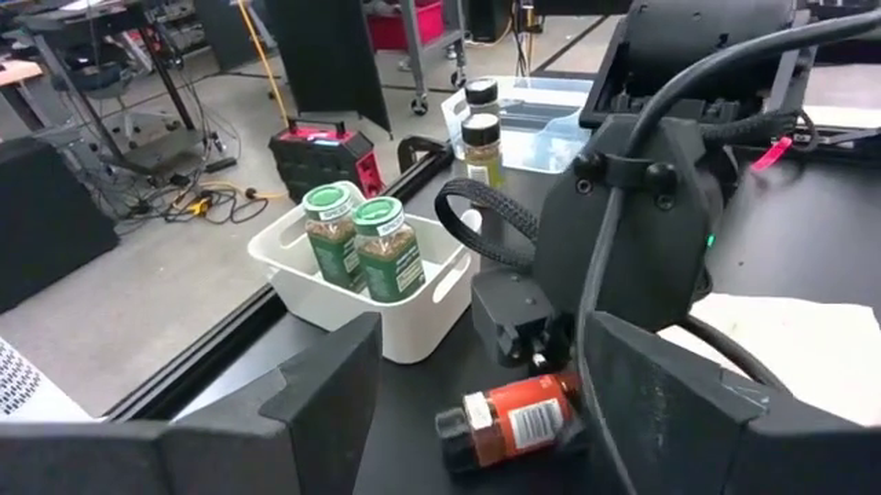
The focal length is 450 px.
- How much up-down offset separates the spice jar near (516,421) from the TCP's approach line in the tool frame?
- 14.1 centimetres down
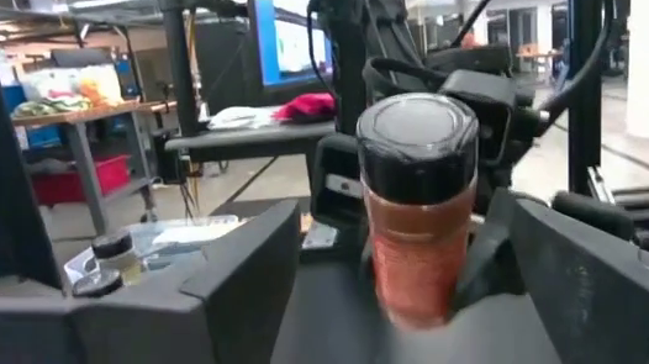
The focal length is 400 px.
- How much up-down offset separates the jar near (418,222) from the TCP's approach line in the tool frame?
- 1.9 centimetres down
